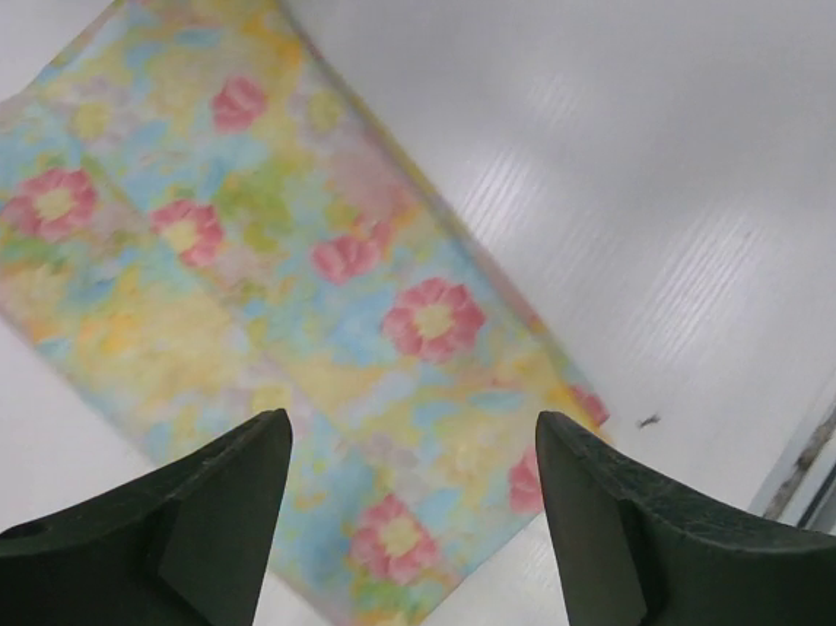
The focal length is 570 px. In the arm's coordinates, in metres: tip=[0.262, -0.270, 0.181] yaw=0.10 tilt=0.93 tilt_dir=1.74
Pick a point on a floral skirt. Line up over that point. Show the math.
Floral skirt: pixel (330, 292)
Where the gripper would land: (451, 399)
Error right in the picture ≈ -0.068 m
Error up in the picture ≈ 0.060 m
Picture right, in the arm's axes = (cos(yaw), sin(yaw)) = (cos(0.10), sin(0.10)) = (0.995, 0.100)
Picture up, in the arm's axes = (-sin(yaw), cos(yaw)) = (-0.100, 0.995)
Move = error right × picture right + error up × picture up = -0.068 × (0.995, 0.100) + 0.060 × (-0.100, 0.995) = (-0.074, 0.053) m
New position = tip + move = (0.262, -0.270) + (-0.074, 0.053) = (0.188, -0.217) m
Length of the move = √((-0.074)² + 0.053²) = 0.091 m
Lined up before the move (within 0.02 m)? 0.091 ≥ 0.02, so no
